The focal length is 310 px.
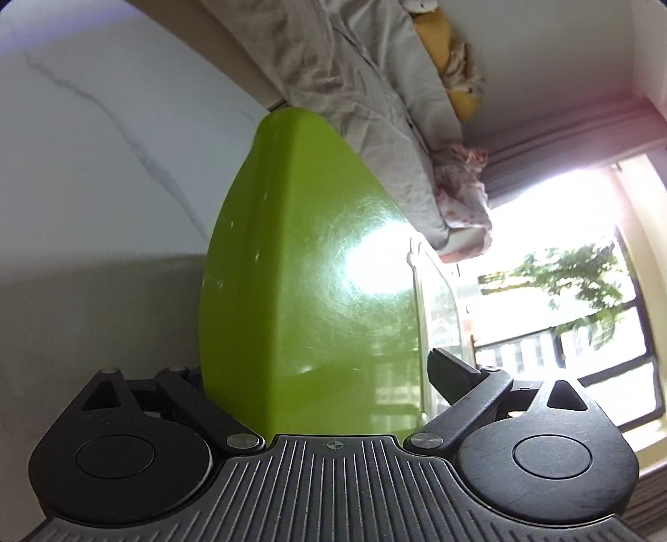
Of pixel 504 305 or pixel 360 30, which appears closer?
pixel 360 30

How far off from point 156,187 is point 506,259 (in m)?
3.093

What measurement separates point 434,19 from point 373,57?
40.5cm

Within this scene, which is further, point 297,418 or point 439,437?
point 297,418

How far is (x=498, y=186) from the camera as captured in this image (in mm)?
1730

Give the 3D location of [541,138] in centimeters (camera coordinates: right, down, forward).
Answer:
(138.3, -90.6, 158.9)

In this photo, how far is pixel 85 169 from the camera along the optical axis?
173 mm

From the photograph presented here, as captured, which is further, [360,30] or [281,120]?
[360,30]

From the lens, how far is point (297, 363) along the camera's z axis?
0.113 meters

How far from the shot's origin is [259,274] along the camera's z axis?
0.113 metres

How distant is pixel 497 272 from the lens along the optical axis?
109.88 inches

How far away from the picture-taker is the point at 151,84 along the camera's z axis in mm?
241

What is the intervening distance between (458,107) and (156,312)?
74.30 inches

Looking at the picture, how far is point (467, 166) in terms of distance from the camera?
1.620 metres

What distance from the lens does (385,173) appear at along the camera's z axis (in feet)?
3.644

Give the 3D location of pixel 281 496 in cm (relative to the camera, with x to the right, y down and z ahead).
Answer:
(-1.0, 4.1, 4.7)

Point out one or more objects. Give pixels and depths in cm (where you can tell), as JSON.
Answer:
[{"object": "lime-green storage box", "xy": [316, 292], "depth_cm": 13.1}, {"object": "bright window", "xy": [562, 292]}]

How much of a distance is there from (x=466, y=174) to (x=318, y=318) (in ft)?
5.612
